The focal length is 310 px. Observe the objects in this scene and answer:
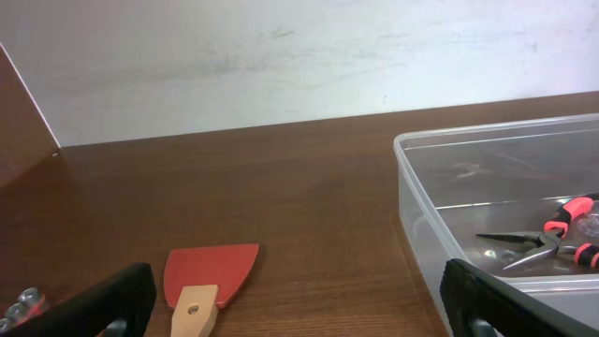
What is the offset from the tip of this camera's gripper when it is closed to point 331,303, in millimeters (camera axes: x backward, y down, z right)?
(-174, 85, 29)

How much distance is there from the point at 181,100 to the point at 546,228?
596 millimetres

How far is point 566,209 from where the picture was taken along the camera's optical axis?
1.004 feet

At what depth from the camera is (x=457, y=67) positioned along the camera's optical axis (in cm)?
56.8

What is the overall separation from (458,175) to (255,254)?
234mm

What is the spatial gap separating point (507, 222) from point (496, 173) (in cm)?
5.4

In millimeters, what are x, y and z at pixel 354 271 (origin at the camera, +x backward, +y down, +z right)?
(-297, 99, 53)

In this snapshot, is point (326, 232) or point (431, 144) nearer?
point (431, 144)

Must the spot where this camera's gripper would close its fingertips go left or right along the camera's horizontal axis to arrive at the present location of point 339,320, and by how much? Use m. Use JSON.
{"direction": "right", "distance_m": 0.034}

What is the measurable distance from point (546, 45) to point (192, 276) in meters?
0.692

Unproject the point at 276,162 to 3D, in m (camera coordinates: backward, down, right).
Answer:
(-0.494, -0.012, -0.038)

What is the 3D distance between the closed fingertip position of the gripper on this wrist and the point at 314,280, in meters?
0.211

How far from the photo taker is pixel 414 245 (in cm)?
30.0

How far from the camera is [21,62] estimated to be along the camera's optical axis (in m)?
0.562

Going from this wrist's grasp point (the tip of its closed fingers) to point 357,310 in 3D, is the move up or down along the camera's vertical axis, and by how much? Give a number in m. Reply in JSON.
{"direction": "down", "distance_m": 0.088}

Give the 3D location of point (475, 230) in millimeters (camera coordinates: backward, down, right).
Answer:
(-322, 65, 187)

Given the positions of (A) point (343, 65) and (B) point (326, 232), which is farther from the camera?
(A) point (343, 65)

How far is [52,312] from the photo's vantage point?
0.208ft

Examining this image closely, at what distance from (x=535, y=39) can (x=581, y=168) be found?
34.0 cm

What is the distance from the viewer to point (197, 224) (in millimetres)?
384

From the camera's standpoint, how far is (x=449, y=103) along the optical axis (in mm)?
604

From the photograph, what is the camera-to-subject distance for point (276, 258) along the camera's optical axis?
321mm

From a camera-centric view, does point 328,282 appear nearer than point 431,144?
Yes

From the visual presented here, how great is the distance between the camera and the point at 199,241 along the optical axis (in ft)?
1.168

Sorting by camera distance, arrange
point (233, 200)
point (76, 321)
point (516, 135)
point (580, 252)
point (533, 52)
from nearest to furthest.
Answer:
point (76, 321)
point (580, 252)
point (516, 135)
point (233, 200)
point (533, 52)

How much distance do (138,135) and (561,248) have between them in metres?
0.696

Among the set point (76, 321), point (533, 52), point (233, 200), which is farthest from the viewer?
point (533, 52)
